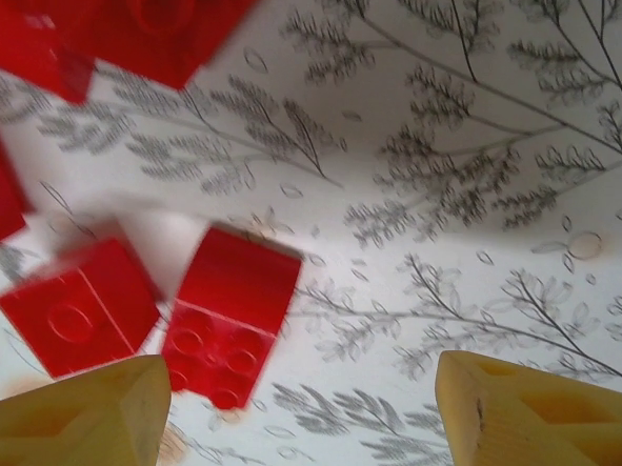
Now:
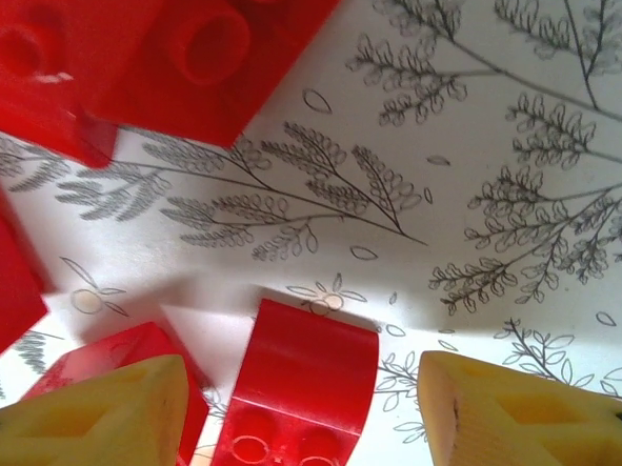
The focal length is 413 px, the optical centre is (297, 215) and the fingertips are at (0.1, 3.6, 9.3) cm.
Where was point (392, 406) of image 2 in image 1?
[314, 327]
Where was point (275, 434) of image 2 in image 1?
[209, 332]
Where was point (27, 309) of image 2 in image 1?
[8, 220]
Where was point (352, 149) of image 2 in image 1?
[283, 103]
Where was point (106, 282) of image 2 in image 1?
[78, 206]
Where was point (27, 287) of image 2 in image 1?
[10, 204]
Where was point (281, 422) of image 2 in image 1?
[215, 323]
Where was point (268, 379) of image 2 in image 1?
[206, 287]
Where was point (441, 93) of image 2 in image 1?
[354, 60]
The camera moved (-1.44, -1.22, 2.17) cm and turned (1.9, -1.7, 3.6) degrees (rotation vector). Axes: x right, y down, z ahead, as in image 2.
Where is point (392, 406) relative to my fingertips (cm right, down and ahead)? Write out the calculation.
Same point in image 1: (314, 327)
Lens distortion: small
Corrected for the turn = (314, 327) rotated by (-1.9, 1.7, -3.6) degrees = (334, 340)
Parallax in y = 340 - 406 = -66 px
Pixels from centre = 340 - 215 = 125 px
Depth = (focal length · move down - pixels from centre · move ahead) / parallax = (413 · (-1.22) - 125 · 2.17) / (-66) = (-503.86 - 271.25) / (-66) = -775.11 / (-66) = 11.7 cm
Right of the camera = (x - centre x) · depth / focal length = (392 - 297) · 11.7 / 413 = 2.7 cm
Down from the camera = (y - centre y) · depth / focal length = (406 - 215) · 11.7 / 413 = 5.4 cm
Offset = (right, down, depth) - fingertips = (2.7, 5.4, 11.7) - (0.1, 3.6, 9.3) = (2.6, 1.8, 2.4) cm
Between the fingers? no
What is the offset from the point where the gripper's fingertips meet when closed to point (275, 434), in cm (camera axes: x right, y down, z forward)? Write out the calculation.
Same point in image 1: (209, 332)
Lens distortion: small
Corrected for the turn = (209, 332) rotated by (-1.9, 1.7, -3.6) degrees = (229, 351)
Parallax in y = 351 - 434 = -83 px
Pixels from centre = 351 - 215 = 136 px
Depth = (focal length · move down - pixels from centre · move ahead) / parallax = (413 · (-1.22) - 136 · 2.17) / (-83) = (-503.86 - 295.12) / (-83) = -798.98 / (-83) = 9.6 cm
Right of the camera = (x - centre x) · depth / focal length = (275 - 297) · 9.6 / 413 = -0.5 cm
Down from the camera = (y - centre y) · depth / focal length = (434 - 215) · 9.6 / 413 = 5.1 cm
Offset = (right, down, depth) - fingertips = (-0.5, 5.1, 9.6) - (0.1, 3.6, 9.3) = (-0.6, 1.5, 0.3) cm
Between the fingers? maybe
